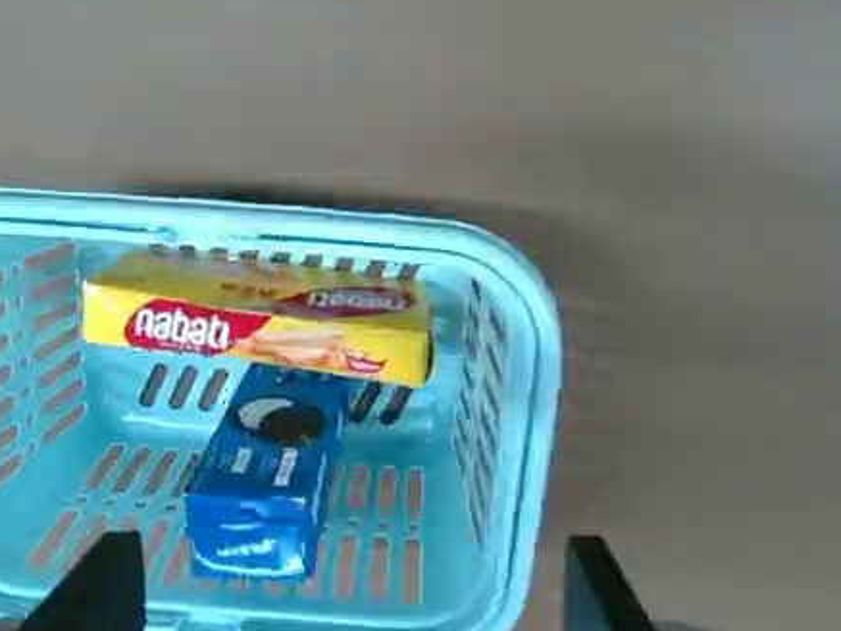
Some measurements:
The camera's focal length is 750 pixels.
What's the distance between the gripper's fingertips and the yellow box located at (258, 331)? Give it in cm. Number only.
27.4

How big is the sideways gap from the hand to the blue cookie packet located at (254, 478), and which way? Give it in cm. Number only. Positive means right.
-6.7

What's the along-axis gap between the gripper tips and the blue cookie packet located at (254, 478)? Give it in cm. Number only.
21.0

